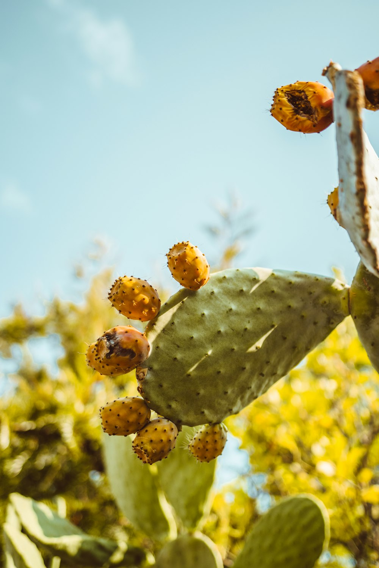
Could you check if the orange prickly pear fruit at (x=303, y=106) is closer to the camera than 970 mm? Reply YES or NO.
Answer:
YES
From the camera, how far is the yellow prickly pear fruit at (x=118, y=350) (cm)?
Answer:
68.7 cm
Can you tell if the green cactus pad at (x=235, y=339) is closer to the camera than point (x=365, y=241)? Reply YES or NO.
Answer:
NO
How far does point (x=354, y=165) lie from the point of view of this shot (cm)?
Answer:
57.7 cm
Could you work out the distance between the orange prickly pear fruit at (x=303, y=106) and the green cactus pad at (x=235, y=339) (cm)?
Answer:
28.2 cm
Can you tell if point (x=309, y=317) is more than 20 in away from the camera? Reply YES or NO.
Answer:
YES
